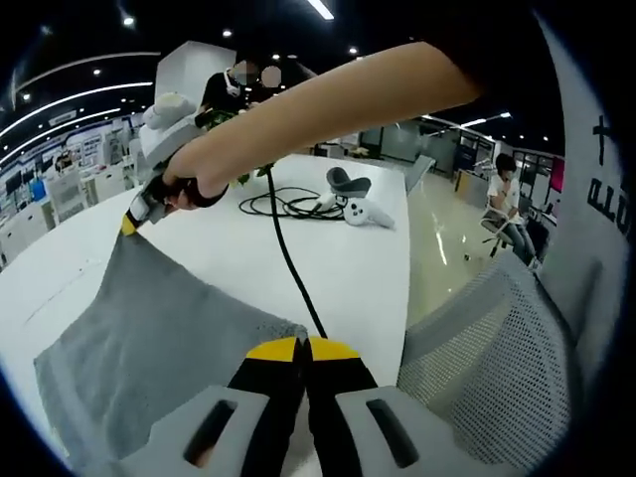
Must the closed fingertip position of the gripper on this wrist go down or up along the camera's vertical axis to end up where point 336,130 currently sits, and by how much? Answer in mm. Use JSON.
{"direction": "up", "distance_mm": 133}

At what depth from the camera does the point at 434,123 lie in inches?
193.64

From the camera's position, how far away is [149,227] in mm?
438

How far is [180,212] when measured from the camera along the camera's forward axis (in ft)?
1.722

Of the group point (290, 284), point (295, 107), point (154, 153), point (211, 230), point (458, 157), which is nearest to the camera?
point (295, 107)

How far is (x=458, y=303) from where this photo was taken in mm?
199

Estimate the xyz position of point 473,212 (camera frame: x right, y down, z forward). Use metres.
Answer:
(3.614, -0.666, 3.668)

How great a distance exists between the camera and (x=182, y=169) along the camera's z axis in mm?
164

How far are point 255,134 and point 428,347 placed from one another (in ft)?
0.952

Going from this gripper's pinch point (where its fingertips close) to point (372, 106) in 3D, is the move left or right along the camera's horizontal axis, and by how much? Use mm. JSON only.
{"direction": "right", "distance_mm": 45}

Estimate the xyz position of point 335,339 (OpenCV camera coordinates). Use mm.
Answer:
(29, 121, 241)

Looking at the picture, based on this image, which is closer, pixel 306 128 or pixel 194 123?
pixel 306 128

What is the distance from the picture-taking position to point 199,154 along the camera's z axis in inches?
5.99

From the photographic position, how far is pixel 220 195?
0.676 ft

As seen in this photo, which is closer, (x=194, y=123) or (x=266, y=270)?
(x=194, y=123)

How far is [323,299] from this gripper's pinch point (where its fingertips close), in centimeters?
18.2

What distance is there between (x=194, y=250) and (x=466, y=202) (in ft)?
18.755

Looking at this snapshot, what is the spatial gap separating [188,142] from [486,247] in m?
3.545

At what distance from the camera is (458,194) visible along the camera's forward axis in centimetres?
447.8

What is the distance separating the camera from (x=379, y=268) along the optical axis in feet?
1.241

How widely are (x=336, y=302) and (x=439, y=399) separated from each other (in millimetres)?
200

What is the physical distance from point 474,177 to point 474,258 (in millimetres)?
3344

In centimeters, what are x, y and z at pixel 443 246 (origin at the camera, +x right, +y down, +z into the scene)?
(167.6, 6.4, 231.2)

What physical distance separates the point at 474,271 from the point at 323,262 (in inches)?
94.92

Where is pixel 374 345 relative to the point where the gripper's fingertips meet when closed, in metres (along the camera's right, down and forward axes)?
(0.081, 0.080, 0.110)

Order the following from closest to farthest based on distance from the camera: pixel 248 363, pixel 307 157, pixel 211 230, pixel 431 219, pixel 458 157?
1. pixel 248 363
2. pixel 211 230
3. pixel 307 157
4. pixel 431 219
5. pixel 458 157

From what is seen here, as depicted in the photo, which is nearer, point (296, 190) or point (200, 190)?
point (200, 190)
